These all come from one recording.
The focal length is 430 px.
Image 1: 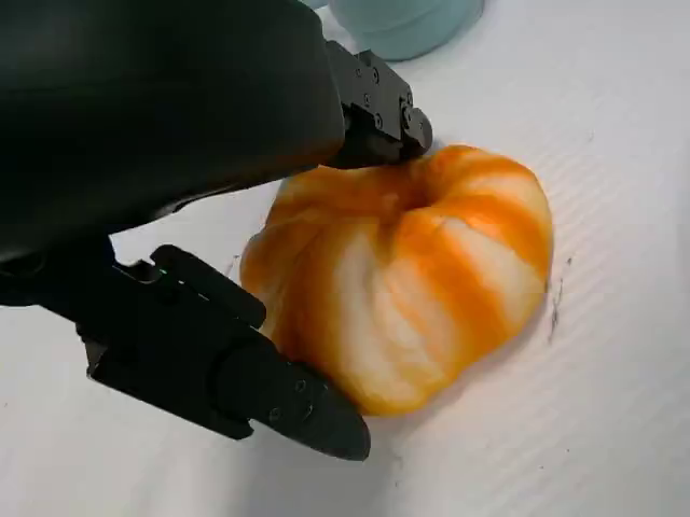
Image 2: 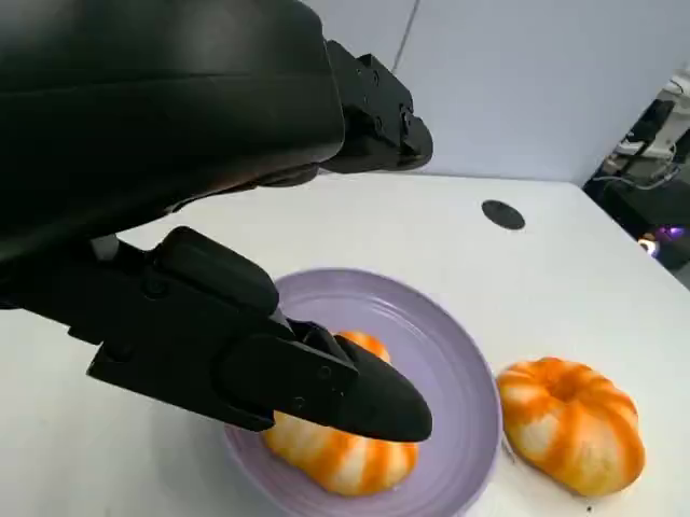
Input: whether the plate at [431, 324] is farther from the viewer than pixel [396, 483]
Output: yes
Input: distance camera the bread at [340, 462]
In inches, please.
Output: roughly 8.7 in
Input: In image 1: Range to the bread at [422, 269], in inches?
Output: roughly 4.8 in
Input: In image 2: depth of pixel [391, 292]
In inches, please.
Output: roughly 13.5 in
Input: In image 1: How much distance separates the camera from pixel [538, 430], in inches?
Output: roughly 4.9 in
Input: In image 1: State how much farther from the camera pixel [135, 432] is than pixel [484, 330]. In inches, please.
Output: roughly 2.8 in
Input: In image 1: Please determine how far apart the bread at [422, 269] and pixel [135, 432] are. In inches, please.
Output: roughly 6.3 in
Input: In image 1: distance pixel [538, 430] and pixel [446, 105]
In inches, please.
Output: roughly 5.5 in
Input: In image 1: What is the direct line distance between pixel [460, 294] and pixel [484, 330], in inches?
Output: roughly 0.5 in
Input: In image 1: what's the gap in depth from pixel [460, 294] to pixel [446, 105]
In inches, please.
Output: roughly 2.9 in
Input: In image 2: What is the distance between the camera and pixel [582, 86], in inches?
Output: roughly 19.3 in
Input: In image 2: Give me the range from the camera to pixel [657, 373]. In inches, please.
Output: roughly 15.0 in
